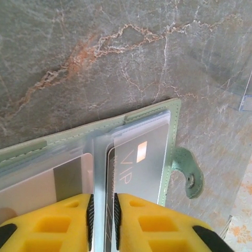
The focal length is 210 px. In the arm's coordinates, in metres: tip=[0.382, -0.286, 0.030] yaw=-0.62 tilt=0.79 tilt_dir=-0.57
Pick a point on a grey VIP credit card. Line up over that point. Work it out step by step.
Grey VIP credit card: at (143, 163)
Where the gripper would land: (96, 197)
Error right in the picture ≈ 0.037 m
Error up in the picture ≈ 0.001 m
Picture right, in the arm's axes = (cos(yaw), sin(yaw)) = (cos(-0.62), sin(-0.62)) = (0.814, -0.581)
Picture up, in the arm's axes = (-sin(yaw), cos(yaw)) = (0.581, 0.814)
Move = error right × picture right + error up × picture up = 0.037 × (0.814, -0.581) + 0.001 × (0.581, 0.814) = (0.031, -0.021) m
New position = tip + move = (0.382, -0.286) + (0.031, -0.021) = (0.413, -0.307) m
Distance to move = √(0.031² + (-0.021)²) = 0.037 m
Lined up to begin with (within 0.02 m)? 0.037 ≥ 0.02, so no
